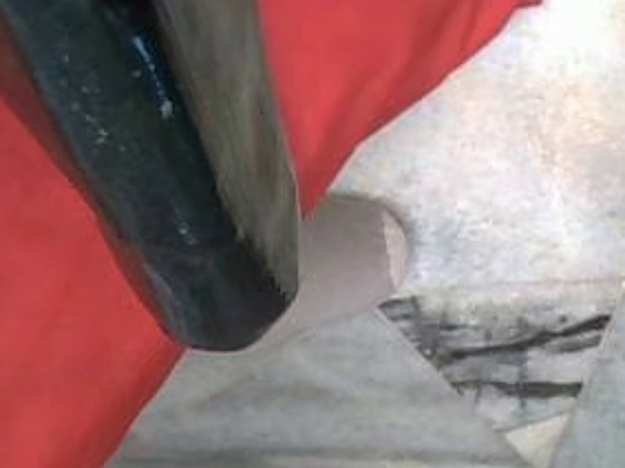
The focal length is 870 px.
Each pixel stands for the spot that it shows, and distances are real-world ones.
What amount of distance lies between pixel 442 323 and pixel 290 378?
151 millimetres

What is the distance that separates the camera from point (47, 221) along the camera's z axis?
0.401 metres

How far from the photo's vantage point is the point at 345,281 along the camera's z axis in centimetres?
69.4

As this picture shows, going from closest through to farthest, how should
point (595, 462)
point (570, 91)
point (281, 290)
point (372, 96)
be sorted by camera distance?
point (281, 290) → point (372, 96) → point (570, 91) → point (595, 462)

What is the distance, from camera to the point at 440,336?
75.7 centimetres

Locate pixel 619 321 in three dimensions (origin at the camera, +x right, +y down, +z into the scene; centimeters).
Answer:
(26.9, 7.6, 73.2)

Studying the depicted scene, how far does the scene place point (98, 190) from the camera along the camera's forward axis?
6.8 centimetres

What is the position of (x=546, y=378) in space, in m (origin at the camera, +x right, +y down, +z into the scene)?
(0.214, 0.133, 0.773)

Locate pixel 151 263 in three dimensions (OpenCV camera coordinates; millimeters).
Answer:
(-13, 3, 77)

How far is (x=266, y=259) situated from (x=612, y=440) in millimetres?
804

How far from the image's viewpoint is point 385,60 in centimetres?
53.0

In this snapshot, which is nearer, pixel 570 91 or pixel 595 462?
pixel 570 91

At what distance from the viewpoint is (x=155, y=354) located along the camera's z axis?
17.07 inches

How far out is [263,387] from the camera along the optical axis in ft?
2.639

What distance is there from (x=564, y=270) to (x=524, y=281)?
3.5 cm

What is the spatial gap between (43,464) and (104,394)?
4.0 centimetres

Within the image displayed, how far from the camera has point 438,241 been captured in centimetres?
70.8

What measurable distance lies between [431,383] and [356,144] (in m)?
0.327

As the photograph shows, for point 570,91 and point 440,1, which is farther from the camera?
point 570,91

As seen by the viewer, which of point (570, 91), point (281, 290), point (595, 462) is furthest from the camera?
point (595, 462)

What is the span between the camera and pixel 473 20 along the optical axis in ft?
1.896

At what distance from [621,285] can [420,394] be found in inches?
8.28
